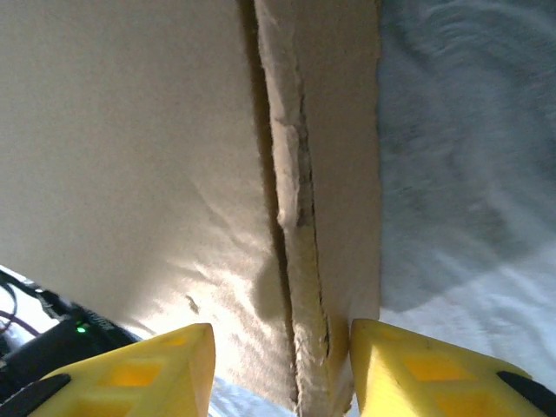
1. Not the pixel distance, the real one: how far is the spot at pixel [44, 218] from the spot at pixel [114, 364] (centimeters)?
Approximately 9.2cm.
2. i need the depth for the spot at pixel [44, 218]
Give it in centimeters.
Approximately 13.4cm.
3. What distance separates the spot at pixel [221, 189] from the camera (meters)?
Approximately 0.074m.
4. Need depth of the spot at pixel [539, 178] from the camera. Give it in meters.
Approximately 0.086m.
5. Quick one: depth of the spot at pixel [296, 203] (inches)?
Approximately 2.6in.
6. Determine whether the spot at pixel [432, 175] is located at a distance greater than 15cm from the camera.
No.
